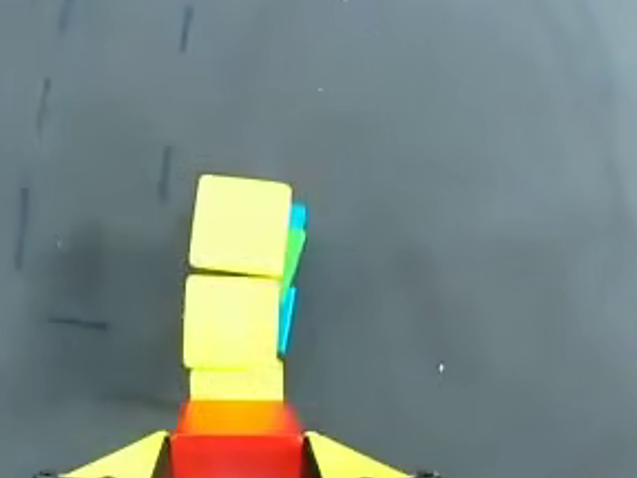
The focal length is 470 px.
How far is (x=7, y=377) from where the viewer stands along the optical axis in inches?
8.46

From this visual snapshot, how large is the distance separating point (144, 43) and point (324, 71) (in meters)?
0.107

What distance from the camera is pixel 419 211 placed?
24.8 centimetres

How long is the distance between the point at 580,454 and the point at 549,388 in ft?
0.189

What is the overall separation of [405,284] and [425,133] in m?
0.084

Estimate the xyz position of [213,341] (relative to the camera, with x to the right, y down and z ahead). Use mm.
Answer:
(-34, 33, 145)

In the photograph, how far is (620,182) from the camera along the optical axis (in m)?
0.266

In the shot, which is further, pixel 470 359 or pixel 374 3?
pixel 374 3

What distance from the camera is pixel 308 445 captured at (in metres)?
0.099

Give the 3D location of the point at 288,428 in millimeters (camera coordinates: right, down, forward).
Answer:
(-6, 46, 107)

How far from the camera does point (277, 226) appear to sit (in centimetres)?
15.2

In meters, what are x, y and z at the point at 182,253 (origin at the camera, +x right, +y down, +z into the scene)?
(-0.070, 0.007, 0.234)

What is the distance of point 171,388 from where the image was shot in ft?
0.739

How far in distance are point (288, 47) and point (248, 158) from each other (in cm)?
7.2

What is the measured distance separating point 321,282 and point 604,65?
0.861ft

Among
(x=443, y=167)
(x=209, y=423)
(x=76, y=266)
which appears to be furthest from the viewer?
(x=443, y=167)

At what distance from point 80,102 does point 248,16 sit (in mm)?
112

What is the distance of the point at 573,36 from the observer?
10.92 inches

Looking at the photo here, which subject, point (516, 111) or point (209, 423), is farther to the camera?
point (516, 111)

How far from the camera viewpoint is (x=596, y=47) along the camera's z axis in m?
0.279

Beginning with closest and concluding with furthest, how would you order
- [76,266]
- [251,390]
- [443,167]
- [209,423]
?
[209,423] → [251,390] → [76,266] → [443,167]

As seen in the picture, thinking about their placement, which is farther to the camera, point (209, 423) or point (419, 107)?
point (419, 107)

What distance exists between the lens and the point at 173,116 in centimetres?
24.2
